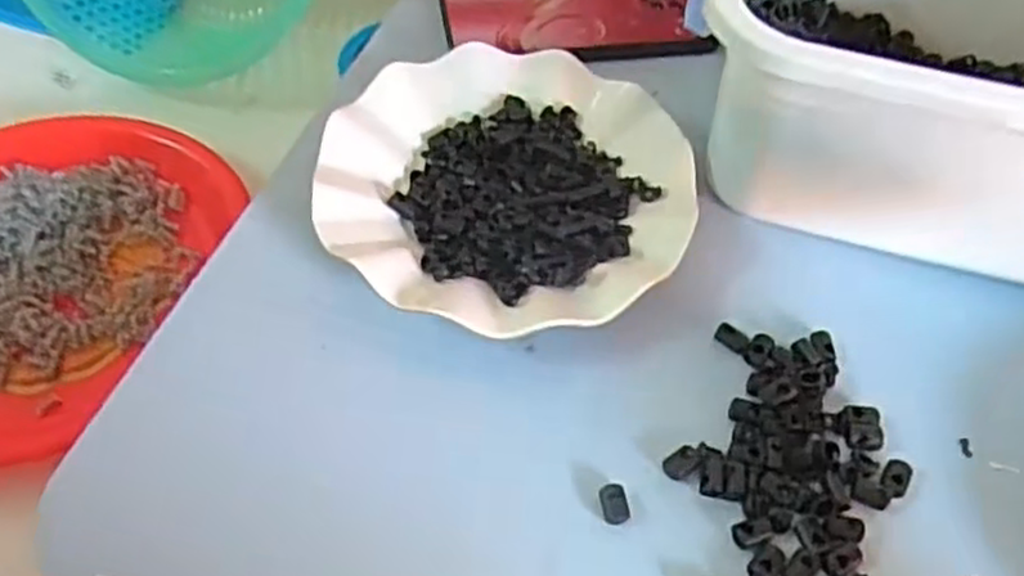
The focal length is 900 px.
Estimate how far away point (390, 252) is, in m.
0.443
